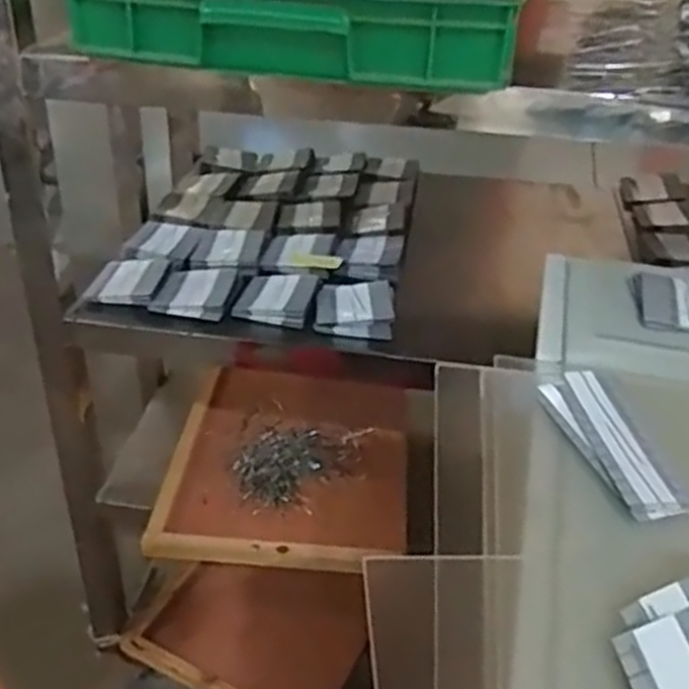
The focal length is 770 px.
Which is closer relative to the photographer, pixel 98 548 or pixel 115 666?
pixel 98 548

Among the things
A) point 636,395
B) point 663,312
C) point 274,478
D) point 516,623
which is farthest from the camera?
point 274,478

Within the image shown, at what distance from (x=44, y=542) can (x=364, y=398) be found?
2.841ft

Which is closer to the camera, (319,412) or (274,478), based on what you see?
(274,478)

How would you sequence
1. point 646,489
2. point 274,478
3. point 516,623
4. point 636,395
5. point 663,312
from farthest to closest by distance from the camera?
point 274,478
point 663,312
point 636,395
point 646,489
point 516,623

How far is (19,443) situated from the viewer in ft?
5.286

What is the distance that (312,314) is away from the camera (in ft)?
2.651

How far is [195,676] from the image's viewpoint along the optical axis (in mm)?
1021

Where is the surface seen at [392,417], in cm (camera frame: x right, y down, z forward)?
(6.8, 10.4, 111.7)

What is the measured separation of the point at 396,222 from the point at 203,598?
2.043 feet

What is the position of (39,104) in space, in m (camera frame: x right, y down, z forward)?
(-0.279, -0.219, 0.689)

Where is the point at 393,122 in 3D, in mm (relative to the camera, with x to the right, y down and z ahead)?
(76, -349, 1209)

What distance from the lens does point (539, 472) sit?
0.488 m

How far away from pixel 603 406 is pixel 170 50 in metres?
0.436

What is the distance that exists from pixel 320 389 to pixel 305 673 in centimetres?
39.2

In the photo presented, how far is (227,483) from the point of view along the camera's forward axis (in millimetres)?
977

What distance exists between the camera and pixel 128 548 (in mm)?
1178

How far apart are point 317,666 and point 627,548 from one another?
0.744 m

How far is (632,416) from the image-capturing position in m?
0.536

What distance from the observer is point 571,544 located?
44.3 centimetres

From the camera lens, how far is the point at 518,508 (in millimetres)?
465

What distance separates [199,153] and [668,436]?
87.3 cm

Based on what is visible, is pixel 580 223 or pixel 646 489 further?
pixel 580 223
